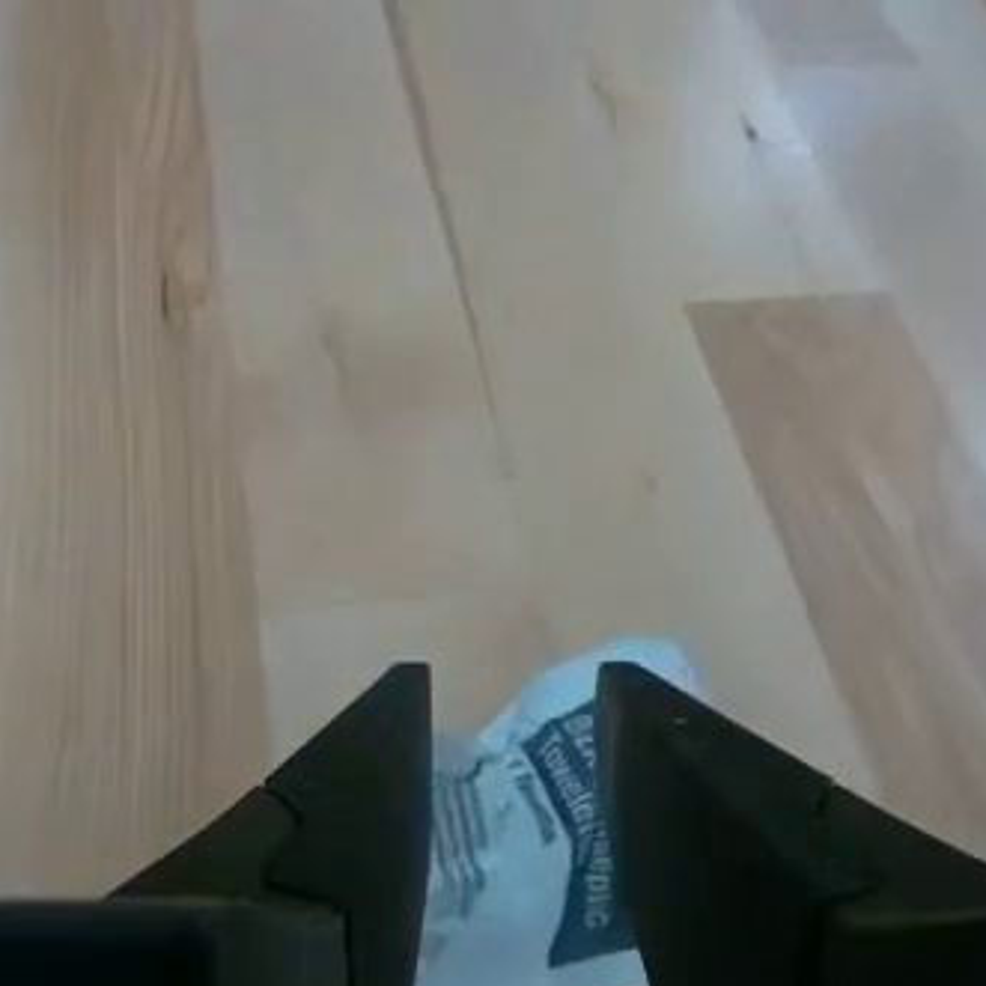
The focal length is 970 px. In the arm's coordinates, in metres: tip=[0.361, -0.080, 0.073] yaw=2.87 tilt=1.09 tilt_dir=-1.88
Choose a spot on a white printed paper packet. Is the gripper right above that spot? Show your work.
White printed paper packet: pixel (528, 951)
Going straight down, the gripper lands at: (498, 812)
Error right in the picture: about 0.004 m
Error up in the picture: about -0.015 m
Picture right, in the arm's axes = (cos(yaw), sin(yaw)) = (cos(2.87), sin(2.87)) = (-0.963, 0.268)
Picture up, in the arm's axes = (-sin(yaw), cos(yaw)) = (-0.268, -0.963)
Move = error right * picture right + error up * picture up = 0.004 * (-0.963, 0.268) + (-0.015) * (-0.268, -0.963) = (0.000, 0.016) m
Goal = tip + move = (0.361, -0.080) + (0.000, 0.016) = (0.361, -0.064) m
Length of the move = sqrt(0.000^2 + 0.016^2) = 0.016 m
Lined up (within 0.02 m)? 0.016 < 0.02, so yes
